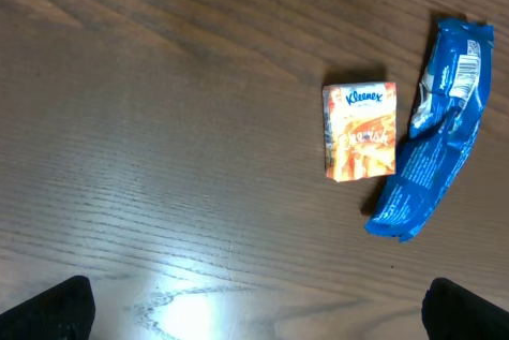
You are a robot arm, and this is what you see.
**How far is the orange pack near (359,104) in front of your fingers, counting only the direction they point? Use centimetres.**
Around 18.5cm forward.

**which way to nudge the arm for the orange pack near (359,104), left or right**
From what I can see, right.

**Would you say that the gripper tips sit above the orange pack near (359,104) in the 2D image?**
No.

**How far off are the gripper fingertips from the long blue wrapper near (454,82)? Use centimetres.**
Close to 25.6cm.

